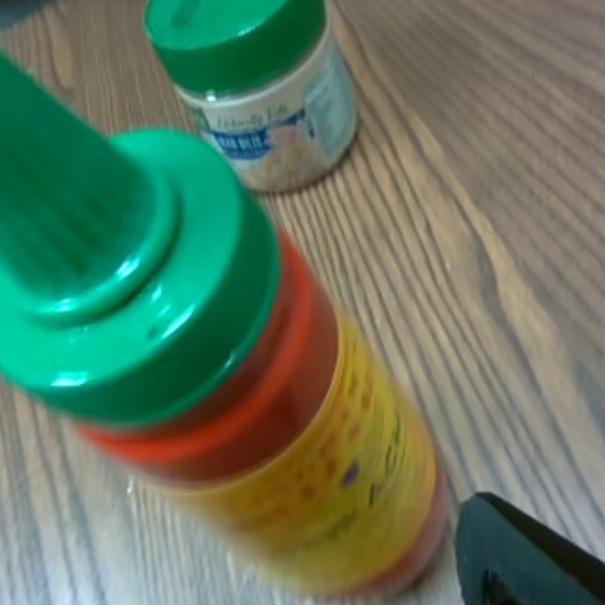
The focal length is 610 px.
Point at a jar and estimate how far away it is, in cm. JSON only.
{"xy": [240, 36], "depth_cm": 20.5}
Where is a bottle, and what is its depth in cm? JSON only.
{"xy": [158, 319], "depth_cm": 7.1}
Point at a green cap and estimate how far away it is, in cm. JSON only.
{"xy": [128, 281], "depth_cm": 7.1}
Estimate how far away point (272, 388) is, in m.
0.085
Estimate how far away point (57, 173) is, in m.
0.064
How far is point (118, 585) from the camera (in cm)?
21.4
